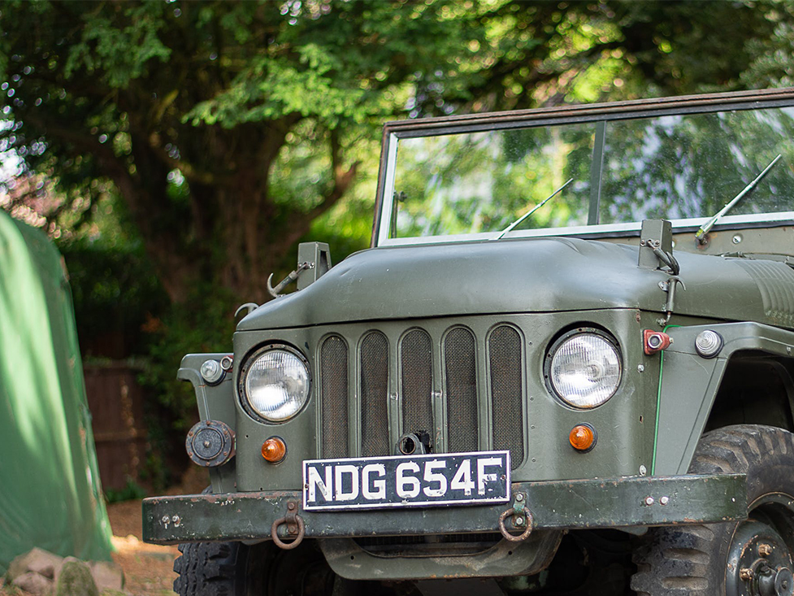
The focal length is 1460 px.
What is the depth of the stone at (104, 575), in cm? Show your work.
Opposite edges: (92, 575), (124, 575)
Actual size ≈ 24.1 cm
Size in the image = 124 - 92 = 32 px
Distance = focal length × actual size / size in the image = 1460 × 24.1 / 32 = 1099.6 cm
